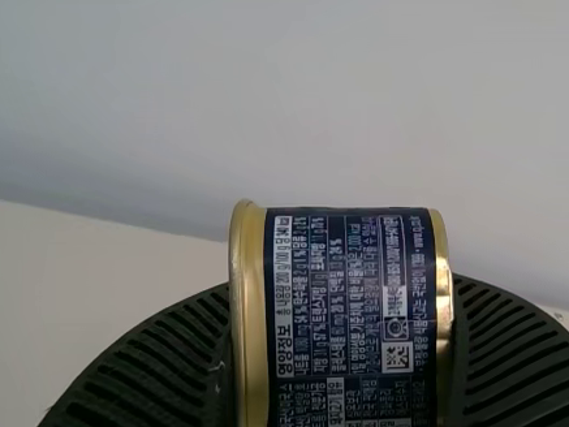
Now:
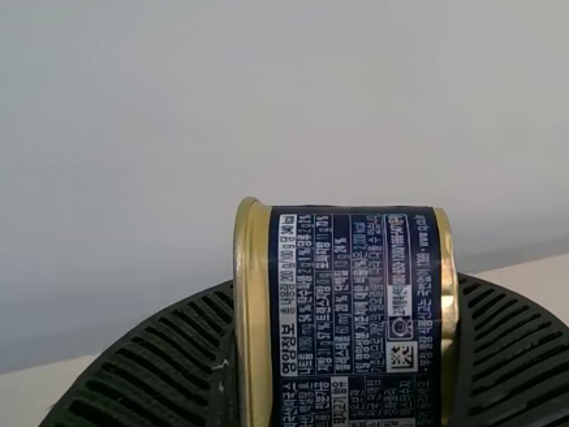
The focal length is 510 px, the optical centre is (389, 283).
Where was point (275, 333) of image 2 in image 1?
moved
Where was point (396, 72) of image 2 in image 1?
[423, 133]
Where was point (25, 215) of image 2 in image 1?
[157, 132]
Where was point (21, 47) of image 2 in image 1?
[210, 38]
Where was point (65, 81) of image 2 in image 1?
[223, 65]
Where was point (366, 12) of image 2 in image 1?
[418, 91]
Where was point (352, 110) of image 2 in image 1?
[386, 146]
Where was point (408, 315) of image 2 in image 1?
moved
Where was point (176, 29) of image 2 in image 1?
[301, 60]
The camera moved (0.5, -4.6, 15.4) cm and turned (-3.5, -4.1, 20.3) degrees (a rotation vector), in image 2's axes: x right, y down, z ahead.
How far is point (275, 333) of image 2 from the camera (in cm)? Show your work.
Same point in image 1: it moved, so can't triangulate
Depth by eye ≈ 10.6 cm
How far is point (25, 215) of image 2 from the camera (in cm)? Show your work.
Same point in image 1: (157, 132)
Lens distortion: small
Corrected for the turn = (157, 132) rotated by (3.5, 4.1, -20.3) degrees = (154, 186)
Parallax in x = 154 − 25 = 129 px
Pixels from centre = 154 − 389 = -235 px
Depth = (focal length × move right − pixels from centre × move ahead) / parallax = (510 × 0.5 − (-235) × 15.4) / 129 = (255 − (-3619)) / 129 = 3874 / 129 = 30.0 cm
